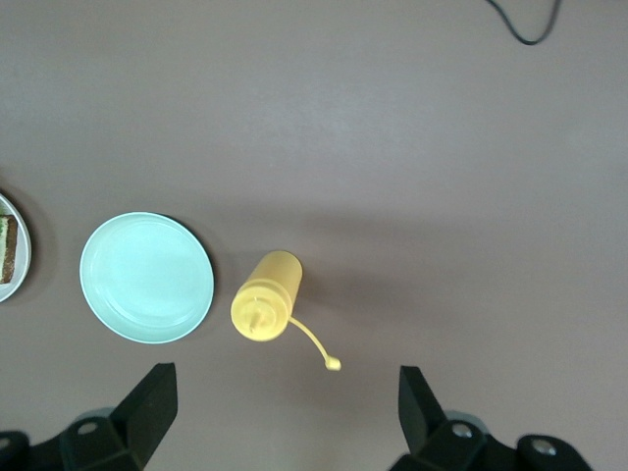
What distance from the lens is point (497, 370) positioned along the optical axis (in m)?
0.57

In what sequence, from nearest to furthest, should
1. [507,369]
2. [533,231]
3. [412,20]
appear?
[412,20] < [533,231] < [507,369]

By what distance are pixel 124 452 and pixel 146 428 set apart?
0.03 metres

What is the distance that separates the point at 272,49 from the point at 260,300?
33.5 centimetres

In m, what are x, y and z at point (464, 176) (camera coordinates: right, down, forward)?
(0.205, -0.084, 0.523)

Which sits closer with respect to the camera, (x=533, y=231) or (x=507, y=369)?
(x=533, y=231)

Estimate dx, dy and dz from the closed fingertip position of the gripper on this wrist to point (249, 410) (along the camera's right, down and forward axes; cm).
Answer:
(-9.6, 21.9, 44.4)

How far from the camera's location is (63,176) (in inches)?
21.65

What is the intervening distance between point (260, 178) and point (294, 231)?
89mm

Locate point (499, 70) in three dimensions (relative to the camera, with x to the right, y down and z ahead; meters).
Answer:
(0.241, -0.220, 0.495)

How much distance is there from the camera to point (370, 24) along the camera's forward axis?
49.3 centimetres

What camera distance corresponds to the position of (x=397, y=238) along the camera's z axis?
1.780ft

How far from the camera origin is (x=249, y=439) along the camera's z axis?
618 millimetres

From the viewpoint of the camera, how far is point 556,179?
1.698ft

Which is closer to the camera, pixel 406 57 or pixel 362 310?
pixel 406 57

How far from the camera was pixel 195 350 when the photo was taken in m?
0.59

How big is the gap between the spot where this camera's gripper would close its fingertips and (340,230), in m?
0.39

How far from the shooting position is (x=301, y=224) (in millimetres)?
546

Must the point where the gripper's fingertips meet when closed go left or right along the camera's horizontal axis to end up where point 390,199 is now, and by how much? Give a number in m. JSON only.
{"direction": "right", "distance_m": 0.114}

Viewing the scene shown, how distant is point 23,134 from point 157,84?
21.4 cm

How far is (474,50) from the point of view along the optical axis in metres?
0.49

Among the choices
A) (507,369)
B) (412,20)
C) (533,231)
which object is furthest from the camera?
(507,369)

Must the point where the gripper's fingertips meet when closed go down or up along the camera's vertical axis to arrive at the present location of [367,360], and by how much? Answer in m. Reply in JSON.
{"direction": "down", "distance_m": 0.129}

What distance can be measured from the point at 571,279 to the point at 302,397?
43.9 centimetres

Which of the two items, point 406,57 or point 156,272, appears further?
point 156,272

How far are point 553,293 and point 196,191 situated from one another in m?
0.54

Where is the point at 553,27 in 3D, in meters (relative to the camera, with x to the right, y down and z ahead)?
(0.305, -0.269, 0.483)
